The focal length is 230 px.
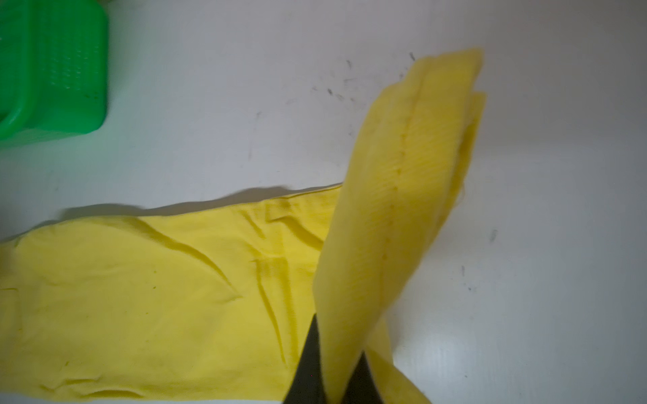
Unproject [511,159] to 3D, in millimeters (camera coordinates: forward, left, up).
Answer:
(224, -178, 34)

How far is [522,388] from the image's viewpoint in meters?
0.21

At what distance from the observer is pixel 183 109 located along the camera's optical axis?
12.59 inches

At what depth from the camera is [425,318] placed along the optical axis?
23.1 cm

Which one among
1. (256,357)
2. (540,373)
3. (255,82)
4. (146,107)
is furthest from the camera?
(146,107)

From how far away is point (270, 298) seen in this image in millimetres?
258

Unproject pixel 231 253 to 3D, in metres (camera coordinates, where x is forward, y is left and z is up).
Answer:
(0.271, 0.119, -0.064)

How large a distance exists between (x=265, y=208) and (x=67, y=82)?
309mm

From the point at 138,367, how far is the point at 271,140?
1.057 feet

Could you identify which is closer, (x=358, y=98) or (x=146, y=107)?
(x=358, y=98)

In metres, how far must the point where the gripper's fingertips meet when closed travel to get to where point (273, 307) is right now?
0.19

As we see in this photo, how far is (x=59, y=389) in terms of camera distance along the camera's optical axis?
0.31 metres

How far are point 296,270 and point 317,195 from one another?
0.272 feet

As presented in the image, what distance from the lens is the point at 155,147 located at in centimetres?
32.6

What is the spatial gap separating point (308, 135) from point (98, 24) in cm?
37.3

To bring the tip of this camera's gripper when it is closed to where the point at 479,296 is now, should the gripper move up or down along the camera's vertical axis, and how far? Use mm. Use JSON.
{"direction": "down", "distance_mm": 41}

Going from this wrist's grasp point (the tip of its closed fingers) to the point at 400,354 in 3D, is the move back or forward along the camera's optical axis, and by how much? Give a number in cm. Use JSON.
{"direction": "forward", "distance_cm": 14.0}

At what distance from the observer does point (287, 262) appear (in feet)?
0.85

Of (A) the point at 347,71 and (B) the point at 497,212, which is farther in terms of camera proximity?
(A) the point at 347,71

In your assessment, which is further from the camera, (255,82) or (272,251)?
(255,82)

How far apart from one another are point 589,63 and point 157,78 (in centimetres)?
51.7

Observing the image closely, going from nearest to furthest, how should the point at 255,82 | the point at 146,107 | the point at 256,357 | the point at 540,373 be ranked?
the point at 540,373 < the point at 256,357 < the point at 255,82 < the point at 146,107

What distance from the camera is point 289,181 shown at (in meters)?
0.28

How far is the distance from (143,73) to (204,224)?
0.25m

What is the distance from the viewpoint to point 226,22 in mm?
314

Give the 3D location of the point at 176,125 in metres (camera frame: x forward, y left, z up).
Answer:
(0.320, 0.218, 0.094)

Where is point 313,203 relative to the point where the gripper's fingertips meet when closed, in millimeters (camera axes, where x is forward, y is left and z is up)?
(165, 19, 43)
